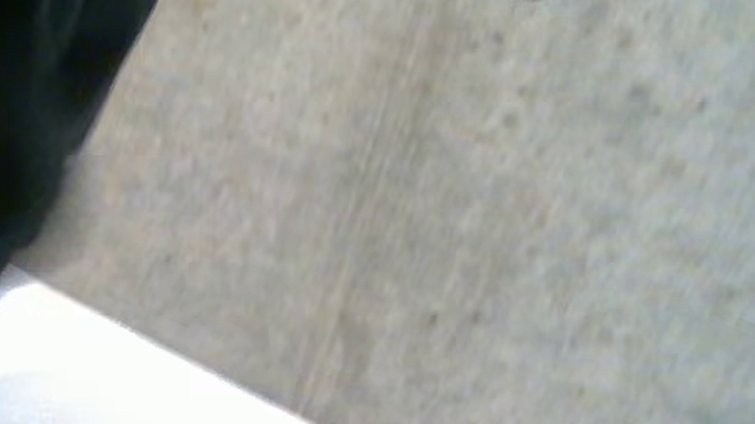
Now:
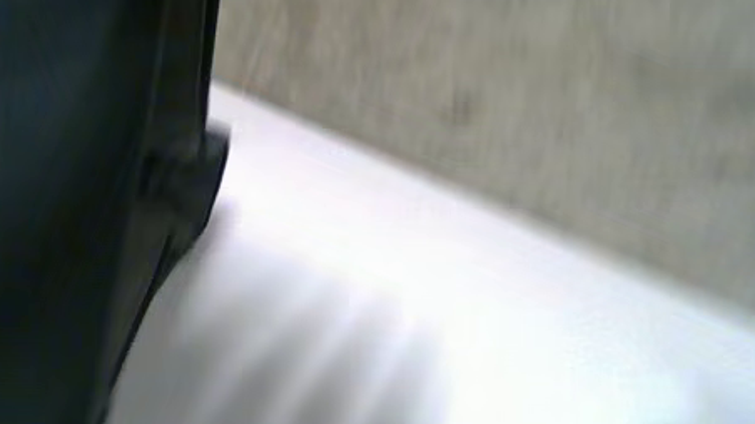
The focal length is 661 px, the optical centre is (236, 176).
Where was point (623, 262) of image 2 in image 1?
out of view
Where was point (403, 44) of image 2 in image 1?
[458, 379]
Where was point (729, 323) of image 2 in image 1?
out of view
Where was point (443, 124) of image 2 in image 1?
out of view
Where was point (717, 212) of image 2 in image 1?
out of view
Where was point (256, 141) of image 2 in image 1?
out of view
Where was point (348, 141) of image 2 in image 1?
out of view
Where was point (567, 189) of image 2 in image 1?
out of view
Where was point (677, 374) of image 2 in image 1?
out of view
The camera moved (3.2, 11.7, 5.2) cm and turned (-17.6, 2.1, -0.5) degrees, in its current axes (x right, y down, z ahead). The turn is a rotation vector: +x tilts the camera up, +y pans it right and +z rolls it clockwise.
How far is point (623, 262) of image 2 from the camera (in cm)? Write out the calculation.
Same point in image 1: out of view, so can't triangulate
Depth ~ 56.0 cm
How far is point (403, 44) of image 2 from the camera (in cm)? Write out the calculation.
Same point in image 1: (458, 379)
Lens distortion: small
Corrected for the turn = (458, 379) rotated by (17.6, -2.1, 0.5) degrees = (421, 171)
Disparity in y = 171 - 44 = 127 px
Pixels from centre = 171 - 176 = -5 px
Depth = (focal length * move down - pixels from centre * move ahead) / disparity = (661 * 11.7 - (-5) * 5.2) / 127 = (7733.7 - (-26)) / 127 = 7759.7 / 127 = 61.1 cm
